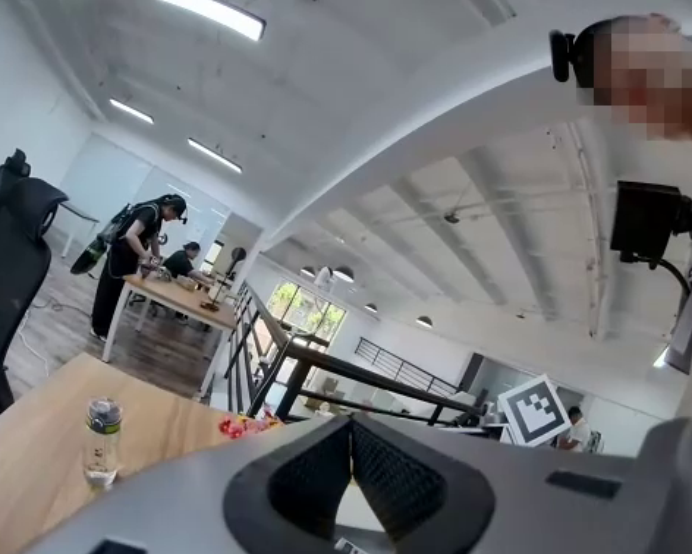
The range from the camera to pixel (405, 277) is 643.6 cm.
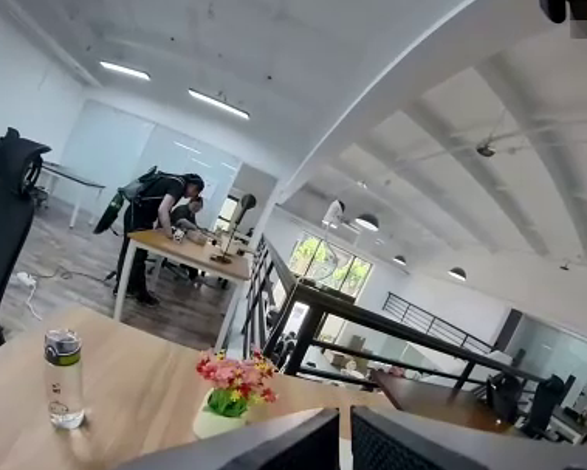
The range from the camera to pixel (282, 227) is 662.3 cm.
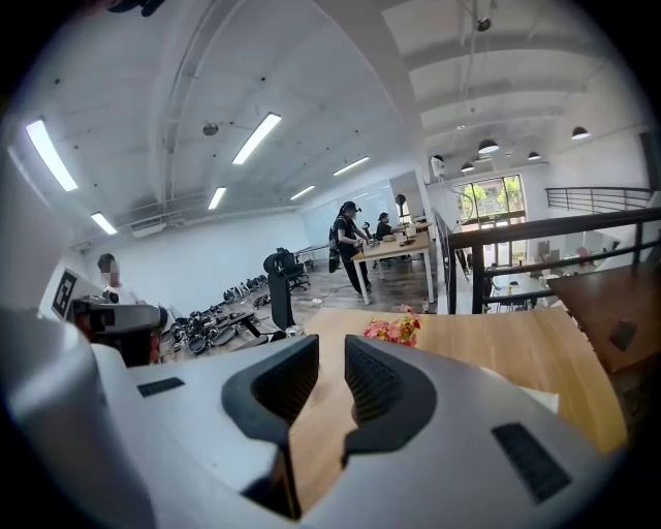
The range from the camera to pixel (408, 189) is 459.4 cm.
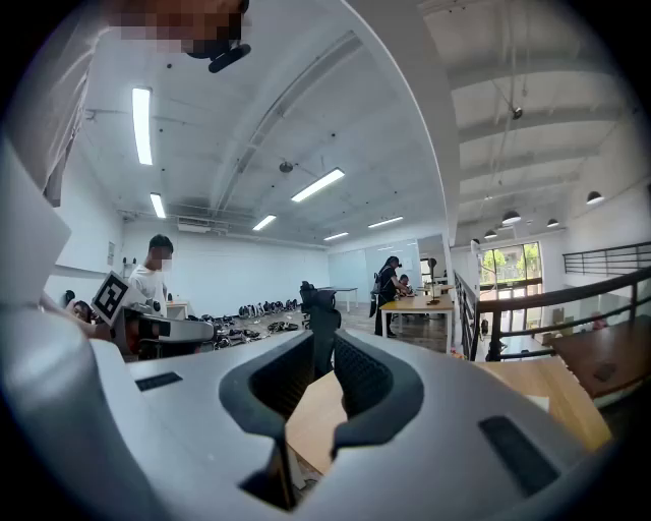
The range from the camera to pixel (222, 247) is 462.5 cm.
